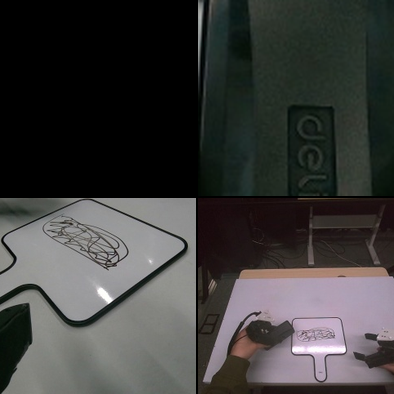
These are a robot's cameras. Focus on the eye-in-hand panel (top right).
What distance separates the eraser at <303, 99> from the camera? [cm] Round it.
8
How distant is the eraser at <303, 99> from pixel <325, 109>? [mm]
5
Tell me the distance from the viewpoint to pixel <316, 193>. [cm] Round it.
8
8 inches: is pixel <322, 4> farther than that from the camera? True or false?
false
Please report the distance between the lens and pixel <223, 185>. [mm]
74
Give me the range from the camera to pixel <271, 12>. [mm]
84
